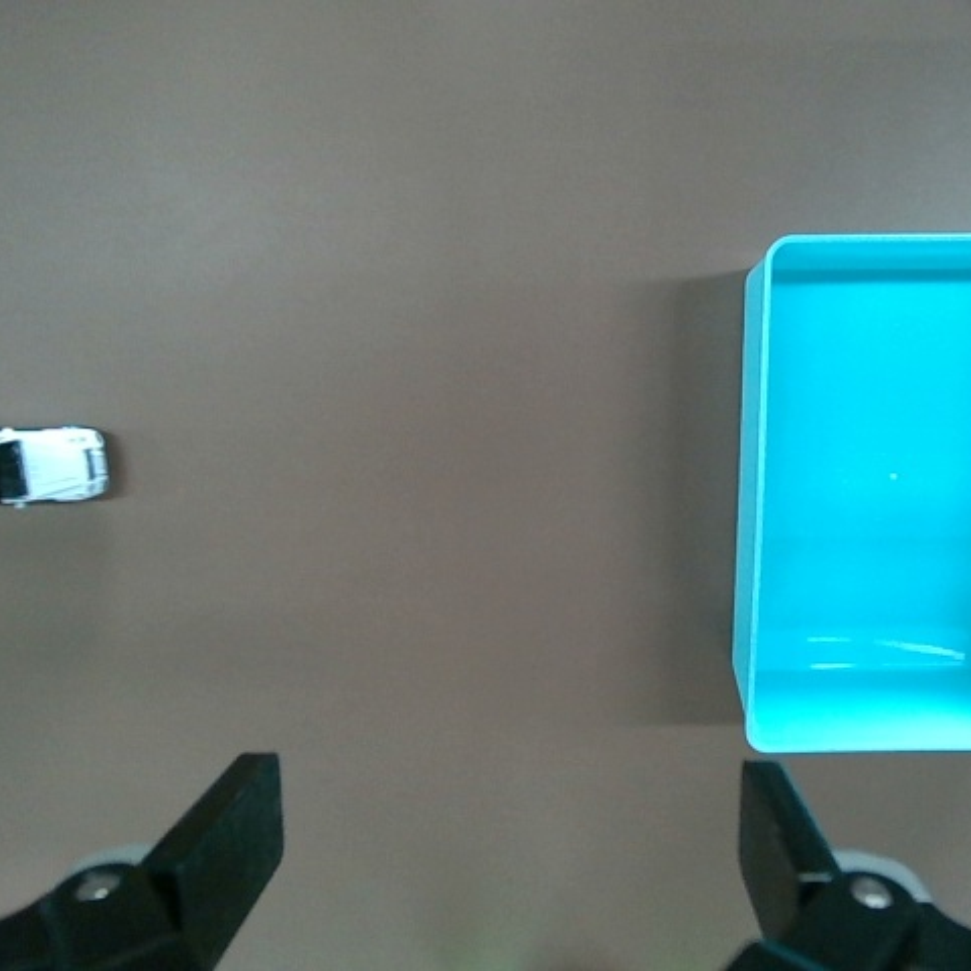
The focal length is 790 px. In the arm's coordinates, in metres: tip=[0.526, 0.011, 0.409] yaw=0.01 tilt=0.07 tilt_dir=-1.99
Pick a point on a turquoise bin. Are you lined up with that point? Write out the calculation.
Turquoise bin: pixel (753, 488)
Where the gripper would land: (564, 471)
Gap right in the image ≈ 0.121 m
Gap up in the image ≈ 0.000 m
Image right, in the arm's axes = (cos(yaw), sin(yaw)) = (cos(0.01), sin(0.01)) = (1.000, 0.010)
Image up, in the arm's axes = (-sin(yaw), cos(yaw)) = (-0.010, 1.000)
Move = gap right × image right + gap up × image up = 0.121 × (1.000, 0.010) + 0.000 × (-0.010, 1.000) = (0.121, 0.001) m
Target = tip + move = (0.526, 0.011) + (0.121, 0.001) = (0.647, 0.012) m
Length of the move = √(0.121² + 0.001²) = 0.121 m
Lined up (within 0.02 m)? 0.121 ≥ 0.02, so no
